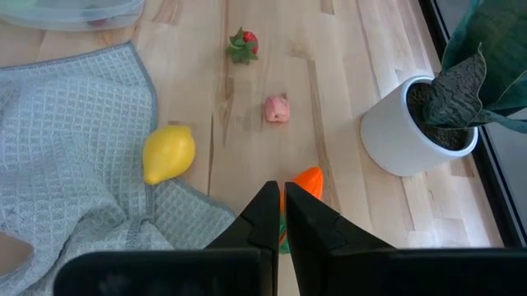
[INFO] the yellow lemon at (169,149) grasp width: 42 mm
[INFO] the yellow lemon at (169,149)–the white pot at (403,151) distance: 235 mm
